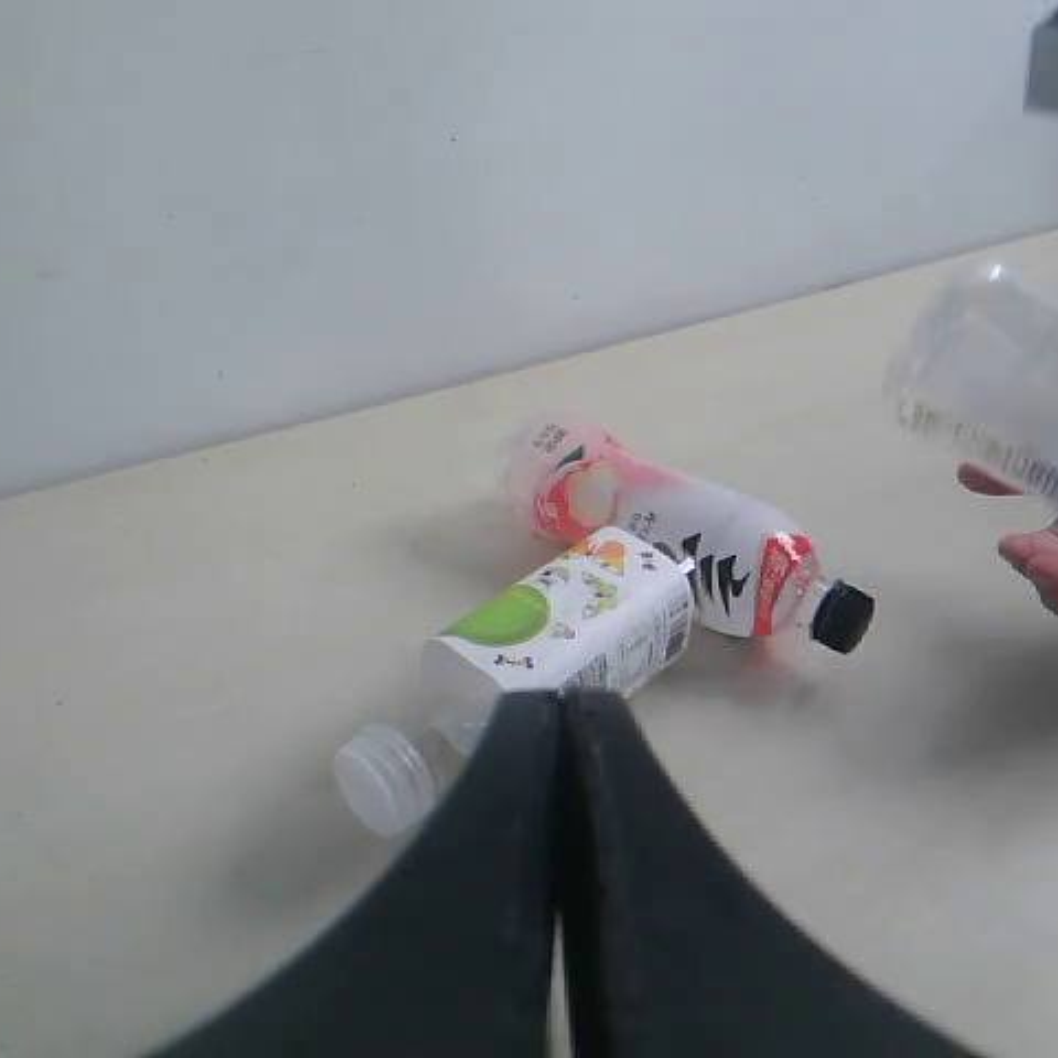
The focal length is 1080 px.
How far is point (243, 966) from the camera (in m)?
0.391
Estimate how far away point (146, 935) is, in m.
0.399
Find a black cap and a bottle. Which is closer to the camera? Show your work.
Black cap: pixel (845, 611), depth ≈ 49.9 cm
Bottle: pixel (576, 479), depth ≈ 54.9 cm
Depths: 49.9 < 54.9
Closer: black cap
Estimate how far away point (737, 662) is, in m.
0.523
